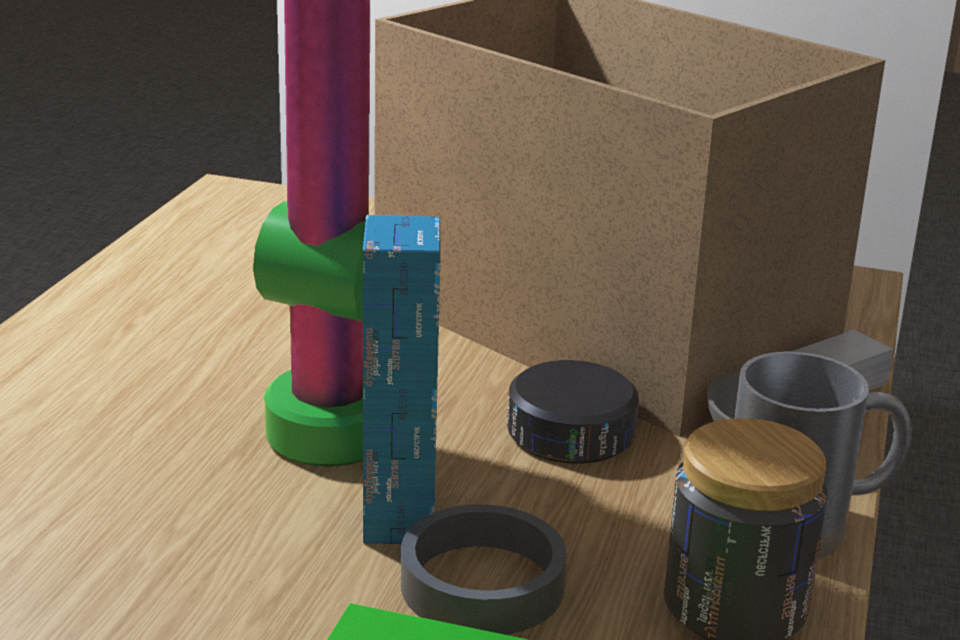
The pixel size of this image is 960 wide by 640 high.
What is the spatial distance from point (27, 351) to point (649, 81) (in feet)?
1.680

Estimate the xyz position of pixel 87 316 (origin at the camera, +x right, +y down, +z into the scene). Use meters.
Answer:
(-0.295, -0.003, 1.129)

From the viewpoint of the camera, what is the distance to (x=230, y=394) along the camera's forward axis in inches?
40.46

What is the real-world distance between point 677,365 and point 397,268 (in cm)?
25.7

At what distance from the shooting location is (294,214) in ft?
2.947

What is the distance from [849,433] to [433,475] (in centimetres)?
23.5

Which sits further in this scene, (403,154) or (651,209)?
(403,154)

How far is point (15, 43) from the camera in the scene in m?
4.234

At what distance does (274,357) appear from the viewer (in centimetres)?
107.9

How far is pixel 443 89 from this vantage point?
1056mm

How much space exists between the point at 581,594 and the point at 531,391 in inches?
6.92

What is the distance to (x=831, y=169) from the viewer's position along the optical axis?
102.7 cm

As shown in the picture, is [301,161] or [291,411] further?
[291,411]

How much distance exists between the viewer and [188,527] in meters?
0.881

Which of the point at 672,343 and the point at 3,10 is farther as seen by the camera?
the point at 3,10

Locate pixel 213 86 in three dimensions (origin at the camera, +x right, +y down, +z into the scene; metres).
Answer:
(-0.698, -0.611, 3.932)

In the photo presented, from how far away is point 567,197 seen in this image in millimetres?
1003
